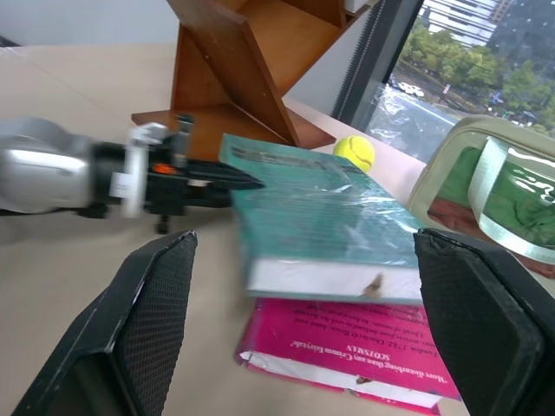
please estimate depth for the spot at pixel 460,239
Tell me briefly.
Close to 3.2 in.
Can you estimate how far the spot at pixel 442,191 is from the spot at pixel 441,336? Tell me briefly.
They're about 14.2 in apart.
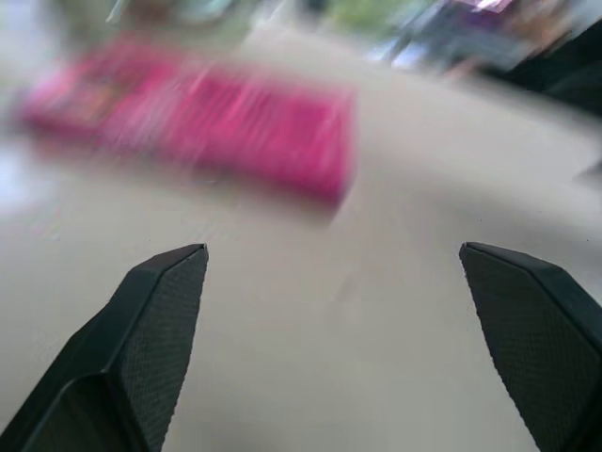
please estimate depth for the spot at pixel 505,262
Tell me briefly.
Close to 3.2 in.
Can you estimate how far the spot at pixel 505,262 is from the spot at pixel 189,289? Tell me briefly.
They're about 2.9 in apart.
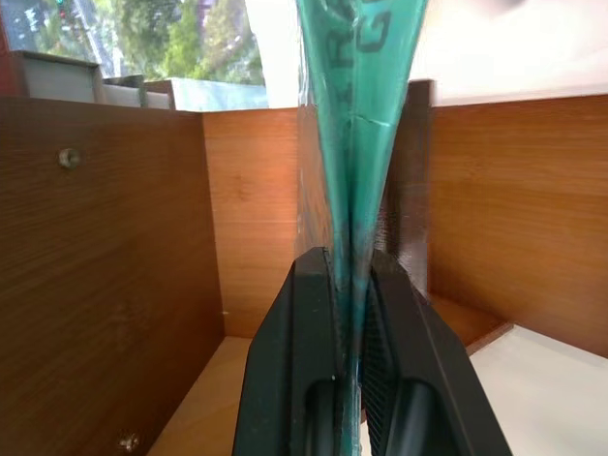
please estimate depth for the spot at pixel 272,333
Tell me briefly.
Close to 2.6 in.
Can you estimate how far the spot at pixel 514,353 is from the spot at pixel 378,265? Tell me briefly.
They're about 10.8 in apart.
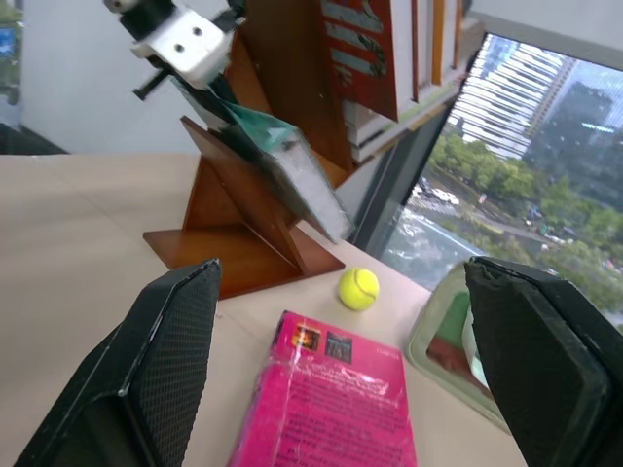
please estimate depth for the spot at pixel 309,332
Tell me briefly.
Close to 15.9 in.
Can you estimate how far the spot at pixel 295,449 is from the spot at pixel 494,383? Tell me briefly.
They're about 9.3 in apart.
